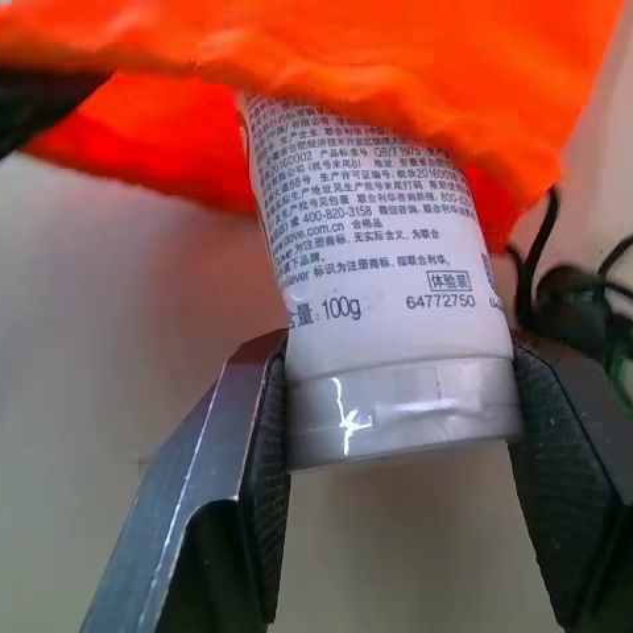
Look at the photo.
**Report the depth value at the white tube. Use inches.**
3.1 inches

**Looking at the picture, what's the actual width of the white tube? Use inches.**
1.4 inches

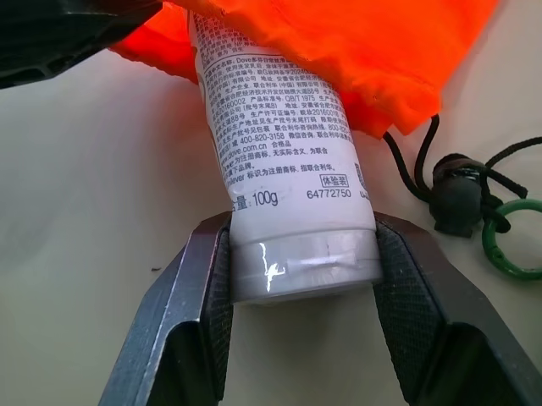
**Report the depth value at the orange fabric. Use inches.**
4.0 inches

